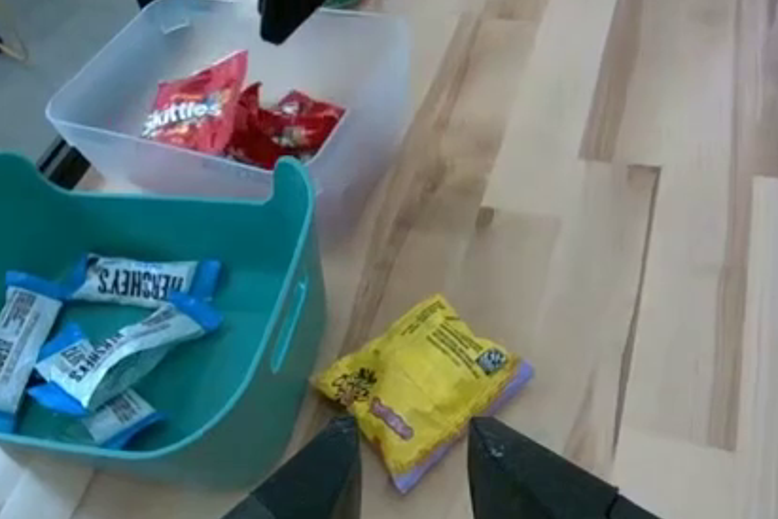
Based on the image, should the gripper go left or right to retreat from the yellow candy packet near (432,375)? left
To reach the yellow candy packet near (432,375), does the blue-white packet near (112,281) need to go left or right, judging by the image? right
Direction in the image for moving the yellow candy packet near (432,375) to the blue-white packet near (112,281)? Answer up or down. up
